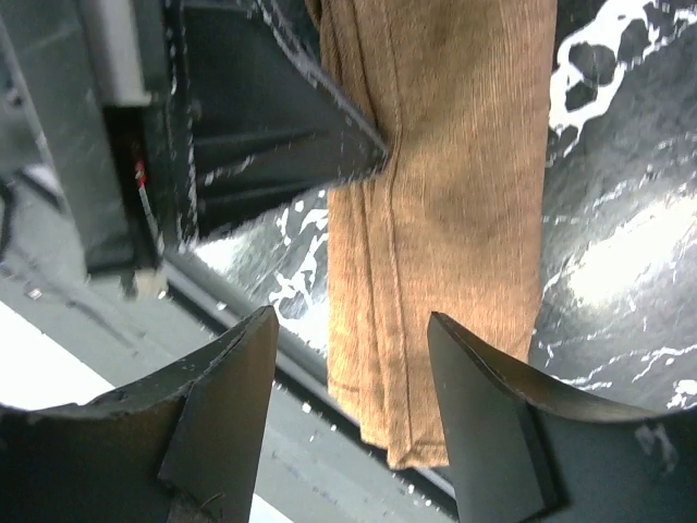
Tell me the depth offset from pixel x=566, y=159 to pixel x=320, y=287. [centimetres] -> 6.4 cm
